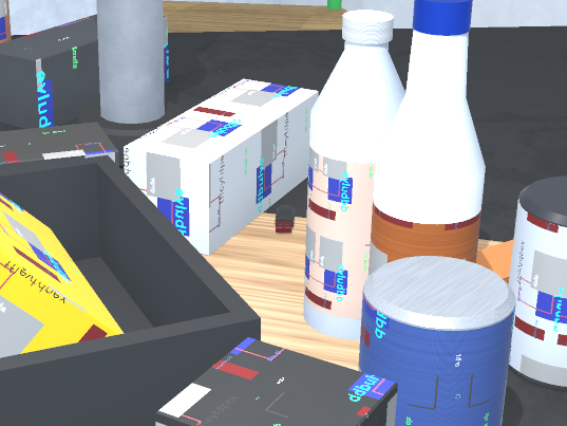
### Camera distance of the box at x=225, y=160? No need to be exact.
85 cm

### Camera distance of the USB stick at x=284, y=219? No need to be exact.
90 cm

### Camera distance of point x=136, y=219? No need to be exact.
75 cm

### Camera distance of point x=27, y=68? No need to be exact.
107 cm

